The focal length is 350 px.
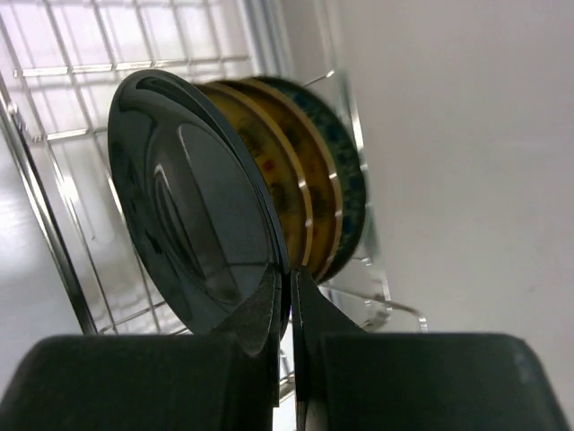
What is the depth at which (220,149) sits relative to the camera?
0.519ft

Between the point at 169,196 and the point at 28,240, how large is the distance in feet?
0.390

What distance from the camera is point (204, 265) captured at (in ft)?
0.646

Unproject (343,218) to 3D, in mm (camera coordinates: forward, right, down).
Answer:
(216, 31, -1)

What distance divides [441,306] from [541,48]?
22.8 cm

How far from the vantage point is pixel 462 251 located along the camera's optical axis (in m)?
0.303

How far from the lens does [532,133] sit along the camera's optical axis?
23.4 cm

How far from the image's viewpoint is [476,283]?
302 millimetres

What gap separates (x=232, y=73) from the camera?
0.315 meters

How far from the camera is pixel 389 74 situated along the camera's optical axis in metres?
0.302

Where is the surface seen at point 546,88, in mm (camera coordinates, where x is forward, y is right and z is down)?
(220, 159, -83)

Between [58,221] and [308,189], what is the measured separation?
179 millimetres

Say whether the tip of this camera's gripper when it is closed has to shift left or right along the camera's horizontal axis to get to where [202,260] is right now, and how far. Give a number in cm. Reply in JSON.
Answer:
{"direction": "left", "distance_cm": 4.8}

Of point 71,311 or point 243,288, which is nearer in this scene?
point 243,288

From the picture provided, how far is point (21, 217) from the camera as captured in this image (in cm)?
23.4

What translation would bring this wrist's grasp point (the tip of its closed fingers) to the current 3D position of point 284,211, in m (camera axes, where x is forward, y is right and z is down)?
(0.052, -0.002, -0.026)

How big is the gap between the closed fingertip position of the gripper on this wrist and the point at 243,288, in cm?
3.8

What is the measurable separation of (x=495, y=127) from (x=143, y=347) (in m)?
0.280

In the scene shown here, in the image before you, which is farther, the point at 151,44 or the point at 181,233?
the point at 151,44

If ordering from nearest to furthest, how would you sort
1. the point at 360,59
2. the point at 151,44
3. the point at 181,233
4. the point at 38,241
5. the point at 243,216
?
the point at 243,216
the point at 181,233
the point at 38,241
the point at 151,44
the point at 360,59

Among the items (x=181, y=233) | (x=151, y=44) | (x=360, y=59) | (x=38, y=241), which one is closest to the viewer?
(x=181, y=233)

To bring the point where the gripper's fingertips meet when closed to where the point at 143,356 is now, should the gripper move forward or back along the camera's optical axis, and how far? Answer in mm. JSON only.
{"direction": "back", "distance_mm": 116}

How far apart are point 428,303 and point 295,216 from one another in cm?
22.0

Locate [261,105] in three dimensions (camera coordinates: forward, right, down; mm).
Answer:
(198, -18, -64)

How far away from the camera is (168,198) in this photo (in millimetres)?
201

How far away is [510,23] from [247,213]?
8.32 inches
